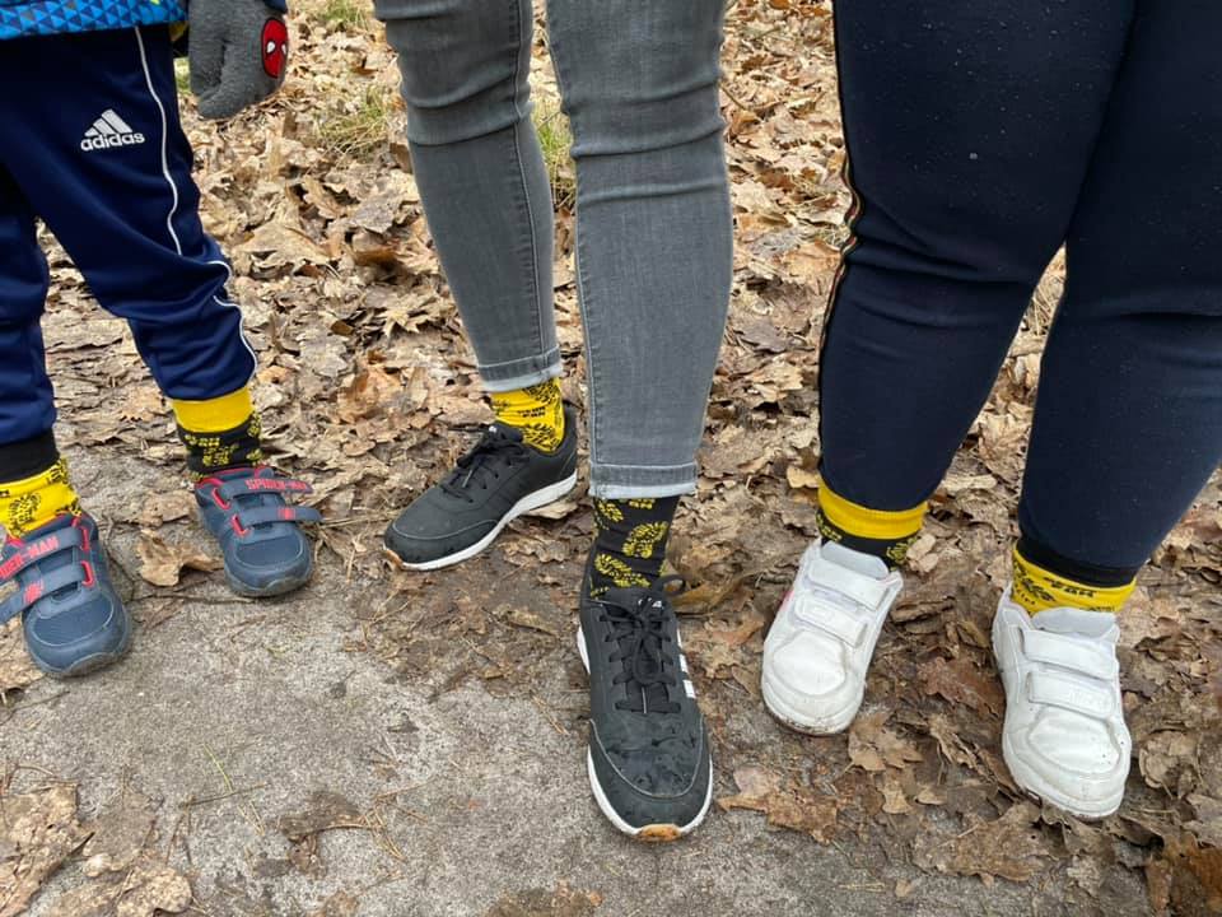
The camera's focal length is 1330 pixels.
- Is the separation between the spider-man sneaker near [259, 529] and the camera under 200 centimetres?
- yep
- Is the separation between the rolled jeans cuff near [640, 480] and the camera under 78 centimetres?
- nope
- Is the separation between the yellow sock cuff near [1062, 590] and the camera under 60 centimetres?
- nope
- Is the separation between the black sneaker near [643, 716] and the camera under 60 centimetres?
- nope
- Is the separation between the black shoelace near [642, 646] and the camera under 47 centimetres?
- nope
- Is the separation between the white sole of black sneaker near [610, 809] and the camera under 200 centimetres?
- yep
